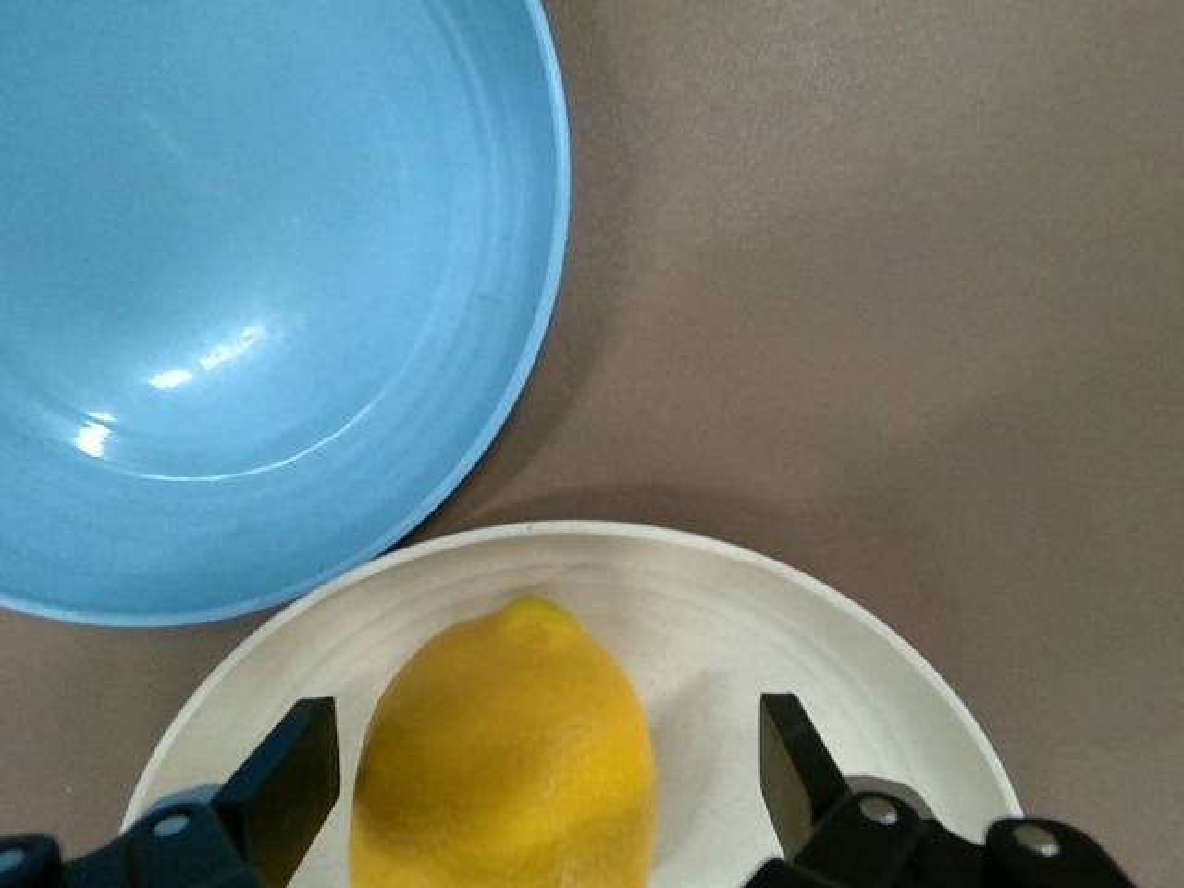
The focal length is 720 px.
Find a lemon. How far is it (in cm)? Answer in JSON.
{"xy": [509, 759], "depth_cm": 13.4}
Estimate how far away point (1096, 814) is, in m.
0.199
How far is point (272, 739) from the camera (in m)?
0.129
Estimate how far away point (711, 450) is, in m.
0.186
